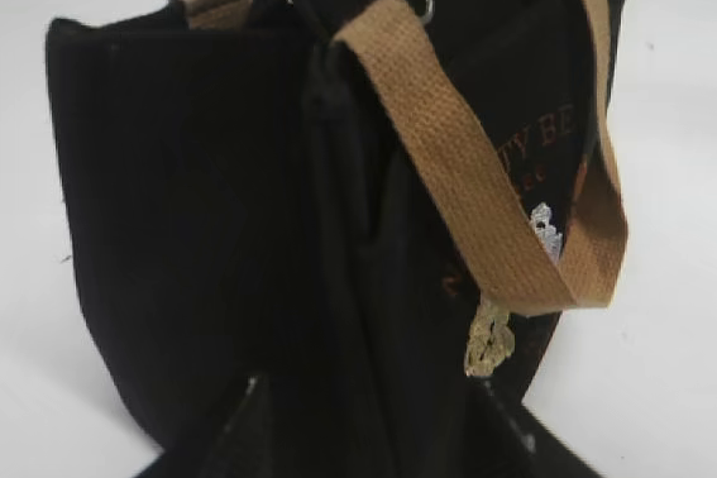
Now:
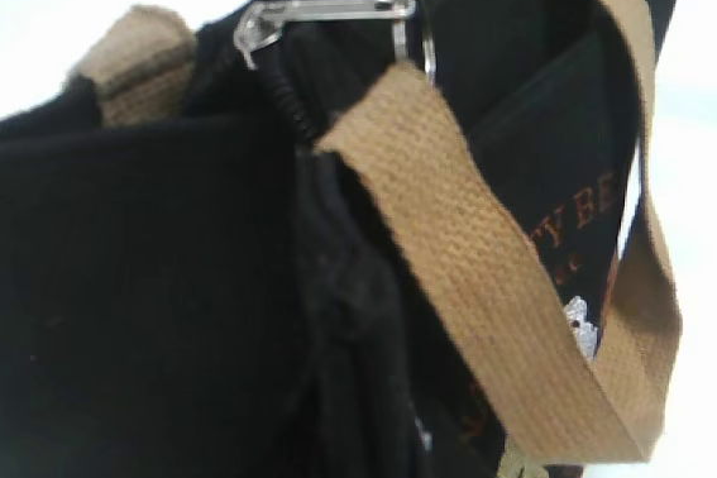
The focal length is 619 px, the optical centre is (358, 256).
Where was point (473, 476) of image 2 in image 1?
on the gripper
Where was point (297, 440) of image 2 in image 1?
on the gripper
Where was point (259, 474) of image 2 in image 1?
on the gripper
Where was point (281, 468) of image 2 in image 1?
on the gripper
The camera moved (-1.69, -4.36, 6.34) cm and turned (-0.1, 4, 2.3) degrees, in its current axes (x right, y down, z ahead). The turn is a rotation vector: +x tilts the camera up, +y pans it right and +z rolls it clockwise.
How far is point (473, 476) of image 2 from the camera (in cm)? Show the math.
In image 1: it moves with the camera, so can't triangulate
Estimated depth ≈ 8.4 cm
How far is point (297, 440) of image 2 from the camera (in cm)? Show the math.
In image 1: it moves with the camera, so can't triangulate
Estimated depth ≈ 8.9 cm
